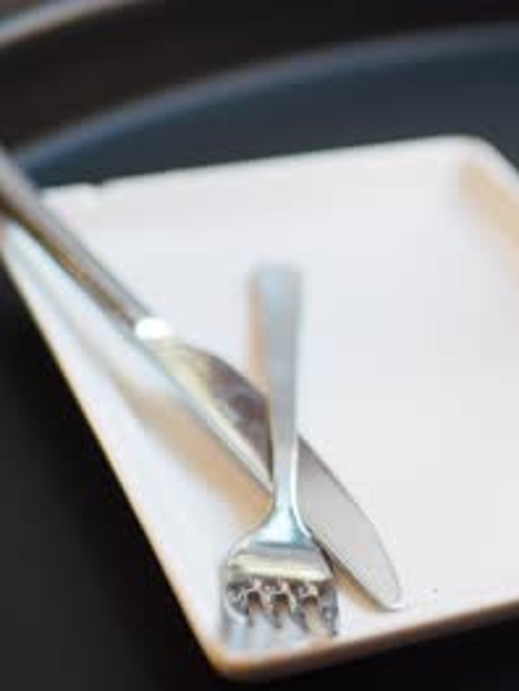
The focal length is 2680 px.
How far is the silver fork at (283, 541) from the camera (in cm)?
59.8
